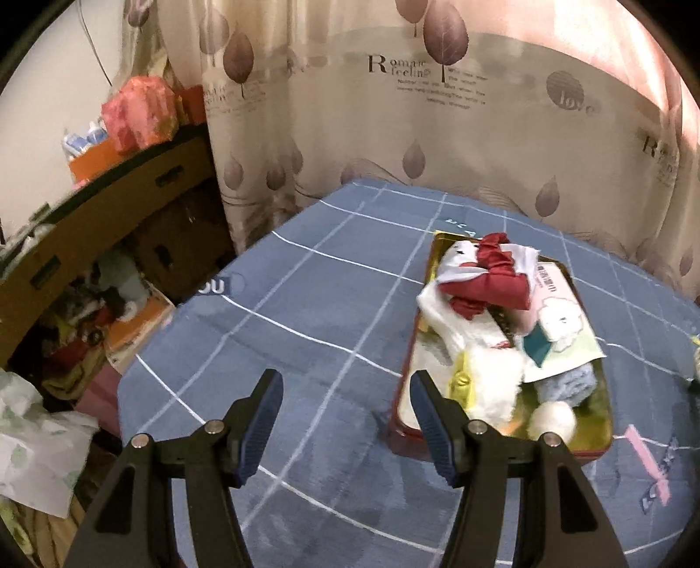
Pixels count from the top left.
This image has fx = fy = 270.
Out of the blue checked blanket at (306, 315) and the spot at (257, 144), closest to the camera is the blue checked blanket at (306, 315).
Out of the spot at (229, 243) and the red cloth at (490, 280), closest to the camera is the red cloth at (490, 280).
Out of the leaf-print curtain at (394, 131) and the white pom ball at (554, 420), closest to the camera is the white pom ball.
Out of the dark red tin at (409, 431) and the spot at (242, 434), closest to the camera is the spot at (242, 434).
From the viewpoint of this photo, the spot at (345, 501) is 14.1 cm away.
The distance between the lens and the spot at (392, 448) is 16.4 cm.
